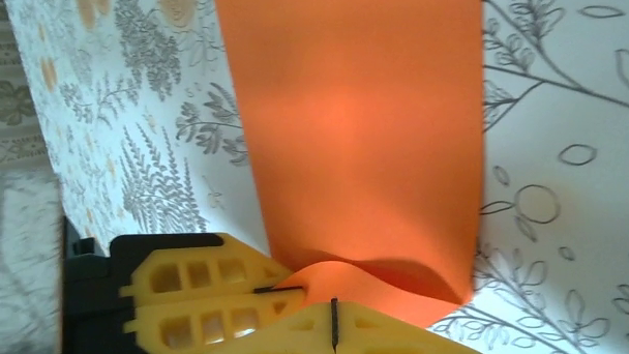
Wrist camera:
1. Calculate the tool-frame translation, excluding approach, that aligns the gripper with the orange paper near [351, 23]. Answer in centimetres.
right 0.5 cm, up 6.1 cm
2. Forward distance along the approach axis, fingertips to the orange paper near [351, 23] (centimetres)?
4.8 cm
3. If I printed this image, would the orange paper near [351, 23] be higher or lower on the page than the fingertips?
higher
